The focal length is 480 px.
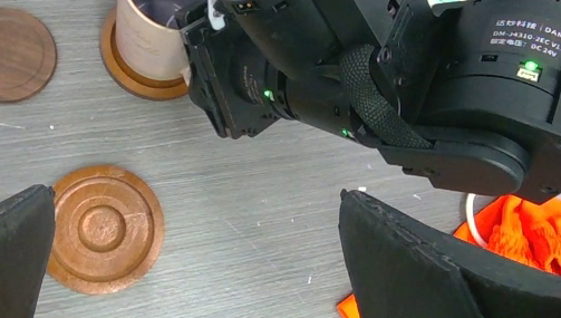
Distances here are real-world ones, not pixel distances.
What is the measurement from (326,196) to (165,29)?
0.790 ft

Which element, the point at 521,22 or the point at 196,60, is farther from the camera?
the point at 196,60

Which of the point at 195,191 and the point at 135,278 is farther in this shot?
the point at 195,191

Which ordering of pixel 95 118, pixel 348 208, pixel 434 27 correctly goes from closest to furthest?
1. pixel 348 208
2. pixel 434 27
3. pixel 95 118

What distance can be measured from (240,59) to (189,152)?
6.80 inches

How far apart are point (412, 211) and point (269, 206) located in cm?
15.7

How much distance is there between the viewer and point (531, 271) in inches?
3.61

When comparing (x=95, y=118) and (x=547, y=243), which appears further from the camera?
(x=547, y=243)

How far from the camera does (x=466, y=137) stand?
20.0 cm

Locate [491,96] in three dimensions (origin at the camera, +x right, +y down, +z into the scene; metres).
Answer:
(0.077, -0.024, 0.192)

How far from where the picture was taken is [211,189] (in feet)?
1.475

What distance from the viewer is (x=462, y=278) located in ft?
0.284

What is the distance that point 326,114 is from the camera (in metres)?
0.249

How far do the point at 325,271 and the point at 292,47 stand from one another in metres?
0.309

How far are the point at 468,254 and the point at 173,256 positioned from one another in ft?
1.180

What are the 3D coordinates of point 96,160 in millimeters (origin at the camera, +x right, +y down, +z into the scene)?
(-165, 1, 413)

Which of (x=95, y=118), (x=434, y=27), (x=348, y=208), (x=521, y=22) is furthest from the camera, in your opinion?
(x=95, y=118)

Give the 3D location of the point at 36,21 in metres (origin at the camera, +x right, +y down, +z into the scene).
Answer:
(-0.222, -0.125, 0.406)

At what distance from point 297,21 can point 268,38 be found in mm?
17

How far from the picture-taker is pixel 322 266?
479 millimetres

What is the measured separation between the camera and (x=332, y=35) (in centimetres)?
21.0

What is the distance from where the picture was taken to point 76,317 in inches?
15.17

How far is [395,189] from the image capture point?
1.725 ft
